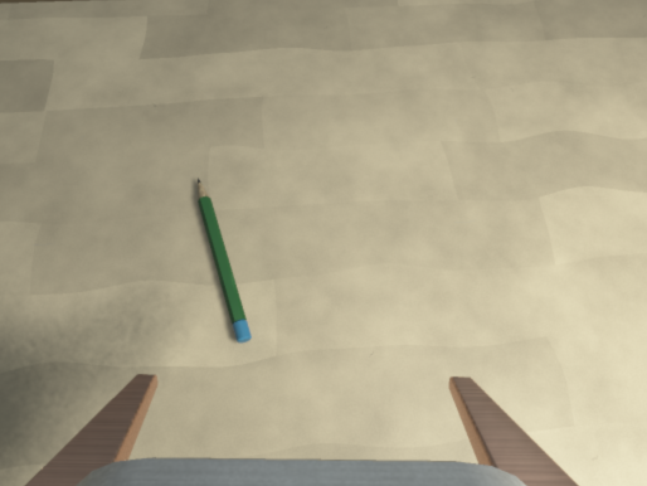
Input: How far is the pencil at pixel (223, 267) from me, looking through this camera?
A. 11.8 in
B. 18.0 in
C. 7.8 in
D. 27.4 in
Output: A.
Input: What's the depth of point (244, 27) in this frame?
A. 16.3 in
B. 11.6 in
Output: A.
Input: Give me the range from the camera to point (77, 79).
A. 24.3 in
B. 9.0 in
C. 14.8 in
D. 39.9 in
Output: C.
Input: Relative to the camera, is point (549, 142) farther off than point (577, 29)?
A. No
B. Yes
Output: A.
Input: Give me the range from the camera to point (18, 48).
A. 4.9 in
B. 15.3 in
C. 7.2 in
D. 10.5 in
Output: B.
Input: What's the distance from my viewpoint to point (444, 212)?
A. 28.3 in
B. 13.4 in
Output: B.
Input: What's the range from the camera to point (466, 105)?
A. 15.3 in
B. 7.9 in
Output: A.
